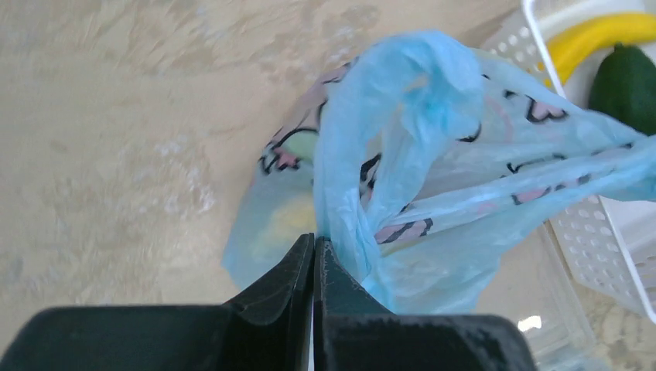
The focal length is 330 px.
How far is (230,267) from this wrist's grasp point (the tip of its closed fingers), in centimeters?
18.7

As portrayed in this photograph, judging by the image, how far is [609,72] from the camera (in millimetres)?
308

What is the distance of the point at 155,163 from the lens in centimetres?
30.0

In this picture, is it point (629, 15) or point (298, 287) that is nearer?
point (298, 287)

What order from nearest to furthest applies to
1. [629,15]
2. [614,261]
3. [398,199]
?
1. [398,199]
2. [614,261]
3. [629,15]

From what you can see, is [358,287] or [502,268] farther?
[502,268]

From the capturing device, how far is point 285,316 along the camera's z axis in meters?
0.07

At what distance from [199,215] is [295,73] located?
16.0cm

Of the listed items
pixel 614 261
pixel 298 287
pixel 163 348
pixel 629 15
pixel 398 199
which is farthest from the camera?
pixel 629 15

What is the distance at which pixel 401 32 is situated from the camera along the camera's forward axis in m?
0.32

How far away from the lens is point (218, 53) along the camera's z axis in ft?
1.00

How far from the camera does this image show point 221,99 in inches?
12.03

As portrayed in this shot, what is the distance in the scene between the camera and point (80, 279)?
0.29m

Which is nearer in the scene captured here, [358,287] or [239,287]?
[358,287]

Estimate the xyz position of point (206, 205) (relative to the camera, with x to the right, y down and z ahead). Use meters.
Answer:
(-0.117, 0.016, 0.306)

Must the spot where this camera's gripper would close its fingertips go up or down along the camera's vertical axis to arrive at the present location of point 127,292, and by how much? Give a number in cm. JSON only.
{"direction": "down", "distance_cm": 7.1}

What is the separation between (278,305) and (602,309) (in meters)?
0.43

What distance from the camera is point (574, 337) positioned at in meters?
0.35

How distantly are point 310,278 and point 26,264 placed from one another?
1.075 feet

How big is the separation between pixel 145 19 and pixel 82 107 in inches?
3.80

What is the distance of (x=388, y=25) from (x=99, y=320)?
0.35 m

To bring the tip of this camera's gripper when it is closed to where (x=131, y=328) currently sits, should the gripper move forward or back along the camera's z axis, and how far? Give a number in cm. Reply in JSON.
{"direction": "back", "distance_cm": 11.7}

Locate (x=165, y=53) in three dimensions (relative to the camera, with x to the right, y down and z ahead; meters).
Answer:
(-0.153, -0.122, 0.299)

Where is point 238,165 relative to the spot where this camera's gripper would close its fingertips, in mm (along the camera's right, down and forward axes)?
(-80, -45, 160)

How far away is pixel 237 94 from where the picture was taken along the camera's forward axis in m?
0.31

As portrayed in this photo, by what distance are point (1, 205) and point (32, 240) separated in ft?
0.13

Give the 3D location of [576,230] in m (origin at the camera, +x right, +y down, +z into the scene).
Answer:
(0.229, 0.040, 0.309)
